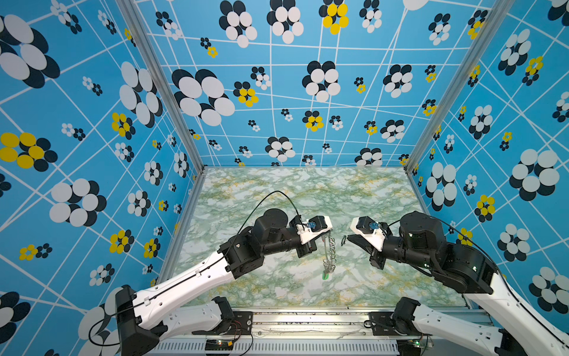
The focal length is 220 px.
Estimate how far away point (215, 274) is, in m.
0.45
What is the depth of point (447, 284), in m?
0.42
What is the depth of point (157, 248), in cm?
89.3
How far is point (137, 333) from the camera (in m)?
0.38
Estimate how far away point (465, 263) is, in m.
0.41
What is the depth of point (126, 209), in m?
0.73
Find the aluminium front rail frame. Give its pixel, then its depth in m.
(276, 333), 0.732 m
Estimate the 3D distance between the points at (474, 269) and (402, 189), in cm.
77.2
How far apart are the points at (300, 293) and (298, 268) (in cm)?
9.2
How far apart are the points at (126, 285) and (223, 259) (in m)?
0.51
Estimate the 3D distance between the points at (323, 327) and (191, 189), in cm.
91.1
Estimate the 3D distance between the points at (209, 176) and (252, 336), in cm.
79.3
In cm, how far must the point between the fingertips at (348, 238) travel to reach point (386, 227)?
10.8
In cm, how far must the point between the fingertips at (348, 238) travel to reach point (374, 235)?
13.2
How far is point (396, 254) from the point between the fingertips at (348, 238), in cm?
14.0
